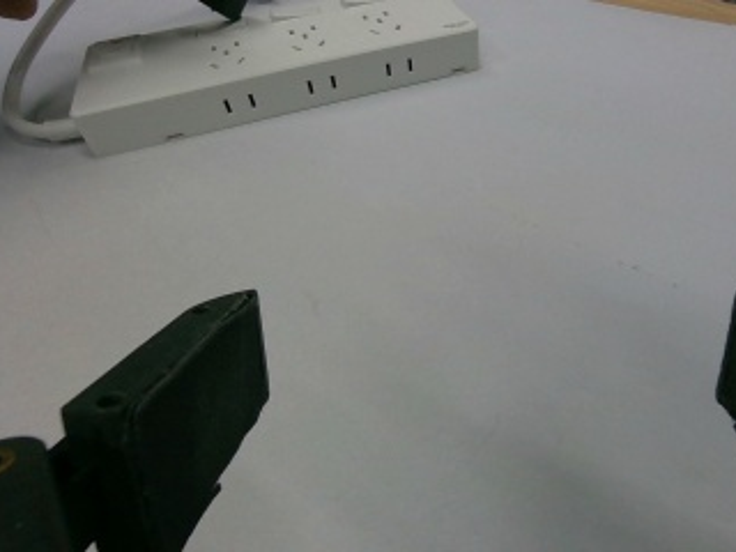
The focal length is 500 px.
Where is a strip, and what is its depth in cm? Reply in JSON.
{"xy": [281, 56], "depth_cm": 26.5}
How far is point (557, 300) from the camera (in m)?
0.176
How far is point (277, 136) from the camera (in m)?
0.258
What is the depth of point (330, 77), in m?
0.267
